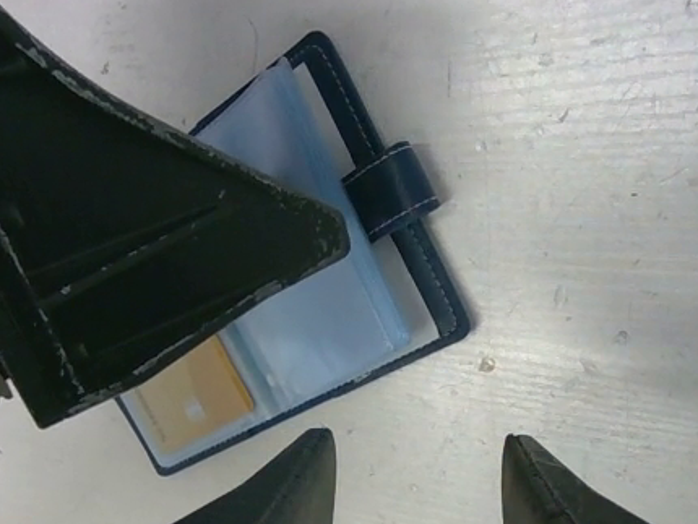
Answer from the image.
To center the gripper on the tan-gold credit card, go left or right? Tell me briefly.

Left, that's it.

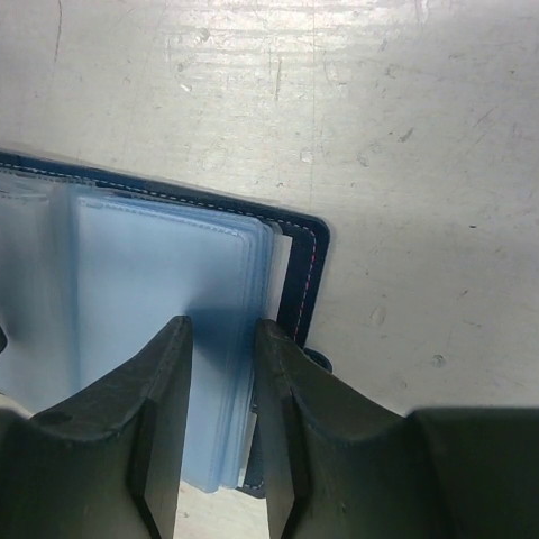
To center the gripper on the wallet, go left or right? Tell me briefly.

Left, that's it.

